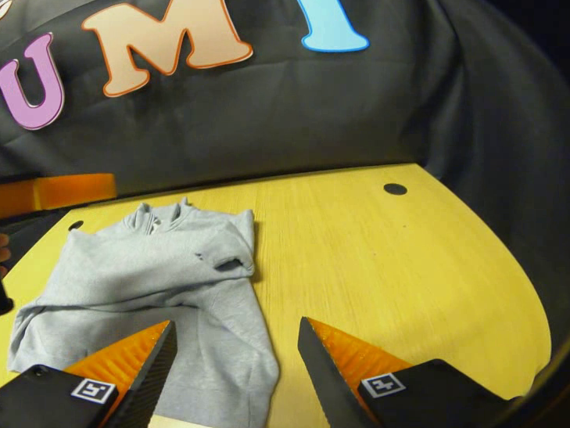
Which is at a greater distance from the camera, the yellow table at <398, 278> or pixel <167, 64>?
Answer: That's pixel <167, 64>.
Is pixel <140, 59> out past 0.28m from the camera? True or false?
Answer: True
